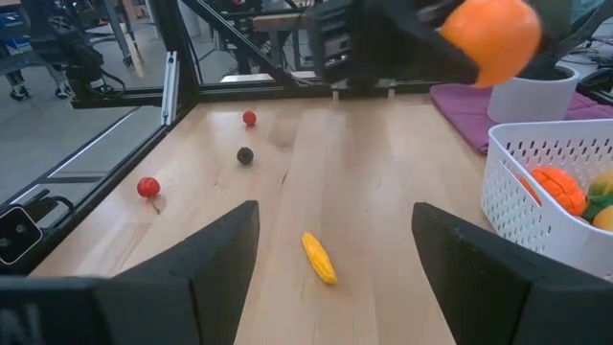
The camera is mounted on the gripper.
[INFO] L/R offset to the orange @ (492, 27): Right: 0.10 m.
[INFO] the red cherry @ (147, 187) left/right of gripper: Left.
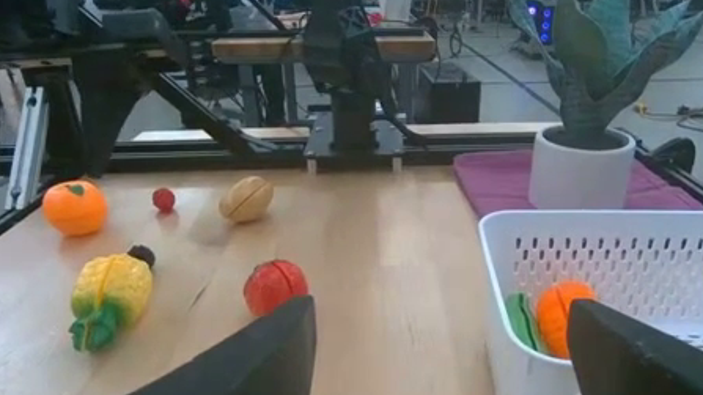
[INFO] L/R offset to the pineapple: Left: 0.21 m.
